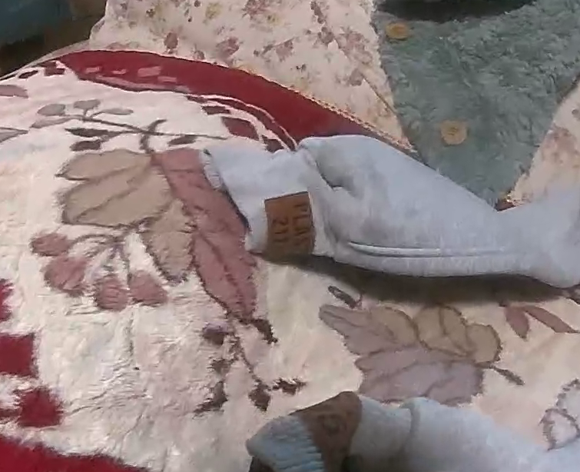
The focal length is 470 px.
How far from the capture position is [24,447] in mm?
148

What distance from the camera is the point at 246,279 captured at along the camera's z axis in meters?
0.292

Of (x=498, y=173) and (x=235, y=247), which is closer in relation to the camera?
(x=235, y=247)

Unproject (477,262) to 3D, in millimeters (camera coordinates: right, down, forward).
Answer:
(132, 15, 315)

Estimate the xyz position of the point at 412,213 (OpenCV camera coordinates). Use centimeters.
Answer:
(8.0, -1.7, 30.7)

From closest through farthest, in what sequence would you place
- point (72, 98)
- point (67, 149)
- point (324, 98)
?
point (67, 149)
point (72, 98)
point (324, 98)

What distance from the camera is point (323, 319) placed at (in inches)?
12.69

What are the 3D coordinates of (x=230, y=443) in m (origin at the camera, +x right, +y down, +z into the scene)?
(-0.032, 0.105, 0.222)

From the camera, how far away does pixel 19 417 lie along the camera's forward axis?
15.4 cm

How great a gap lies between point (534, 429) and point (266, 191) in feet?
0.745

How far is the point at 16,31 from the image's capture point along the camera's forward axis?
2.172 ft

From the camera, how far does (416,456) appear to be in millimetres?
125

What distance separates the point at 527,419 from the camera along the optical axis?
9.78 inches

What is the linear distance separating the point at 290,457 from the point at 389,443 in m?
0.041

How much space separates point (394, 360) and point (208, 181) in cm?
17.4

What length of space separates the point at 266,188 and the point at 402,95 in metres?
0.251

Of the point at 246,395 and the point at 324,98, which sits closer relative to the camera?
the point at 246,395

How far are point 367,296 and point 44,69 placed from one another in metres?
0.410

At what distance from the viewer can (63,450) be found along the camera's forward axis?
157 millimetres

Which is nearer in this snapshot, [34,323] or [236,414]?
[34,323]

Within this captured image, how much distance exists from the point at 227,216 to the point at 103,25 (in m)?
0.519

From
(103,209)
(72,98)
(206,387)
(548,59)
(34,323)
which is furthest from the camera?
(548,59)

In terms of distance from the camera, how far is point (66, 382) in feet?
0.573
